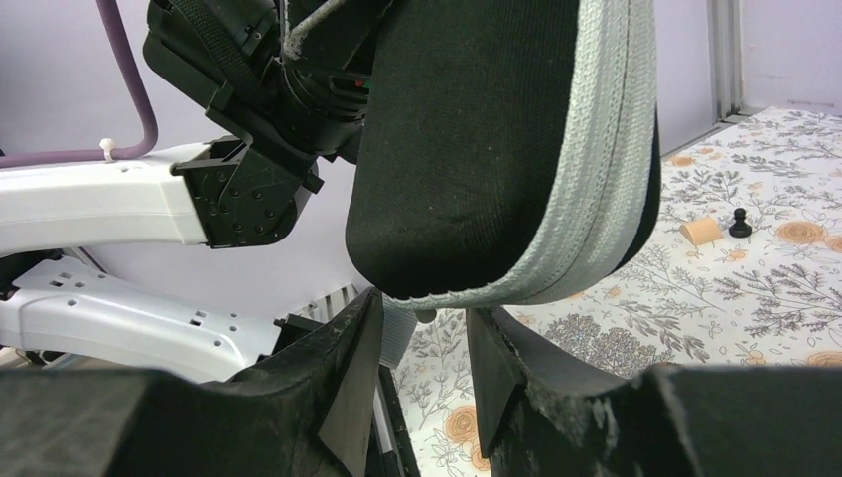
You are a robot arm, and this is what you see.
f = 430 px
Q1. Can you confirm the case near (477, 148) lies to the right of the end effector?
A1. yes

Q2. Sideways distance, fingertips to the zip near (596, 178)?
A2. right by 3.1 centimetres

